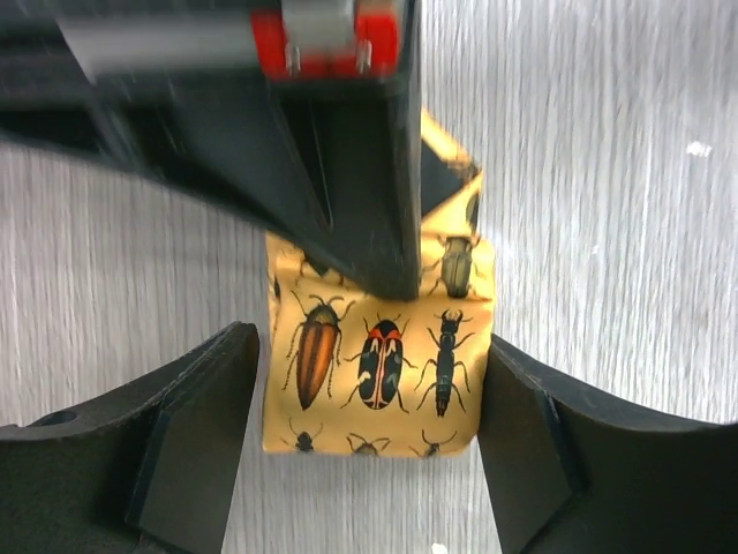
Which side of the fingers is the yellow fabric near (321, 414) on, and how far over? Around 1.0 cm left.
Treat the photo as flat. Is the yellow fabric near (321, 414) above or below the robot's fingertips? The yellow fabric near (321, 414) appears below the robot's fingertips in the photo.
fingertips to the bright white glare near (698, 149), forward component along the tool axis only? About 6.4 cm.
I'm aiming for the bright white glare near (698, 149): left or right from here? Confirmed: right.
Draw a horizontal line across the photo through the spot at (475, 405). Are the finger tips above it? Yes.
